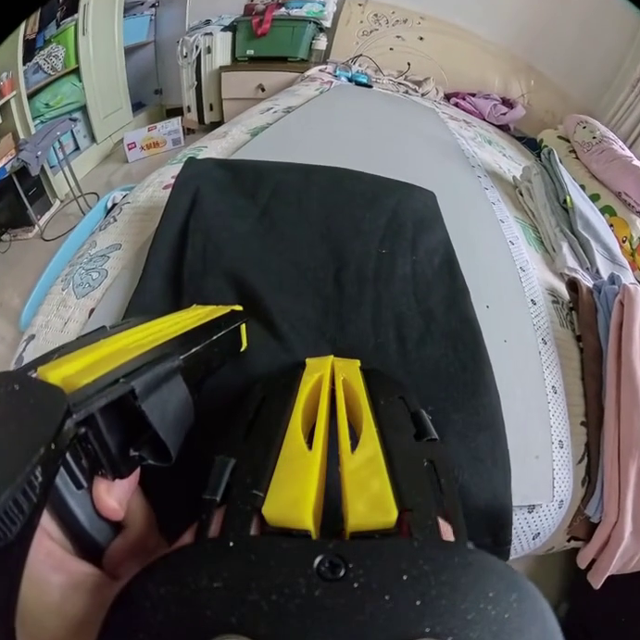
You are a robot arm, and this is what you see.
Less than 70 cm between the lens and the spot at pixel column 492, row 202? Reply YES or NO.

YES.

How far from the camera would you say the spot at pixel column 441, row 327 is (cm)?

18.7 cm.

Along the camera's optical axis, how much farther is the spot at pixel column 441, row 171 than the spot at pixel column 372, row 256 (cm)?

21.8 cm.

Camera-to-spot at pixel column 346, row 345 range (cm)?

16.9 cm.

